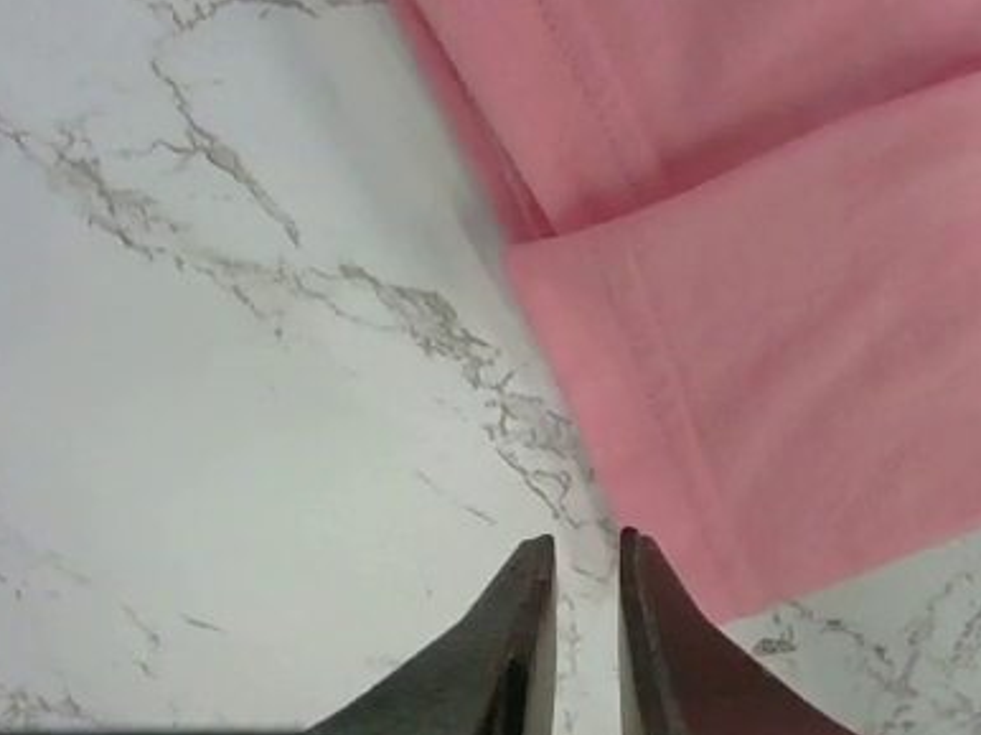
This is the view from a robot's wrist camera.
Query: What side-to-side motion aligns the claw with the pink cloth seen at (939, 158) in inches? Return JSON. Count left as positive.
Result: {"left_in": -2.6}
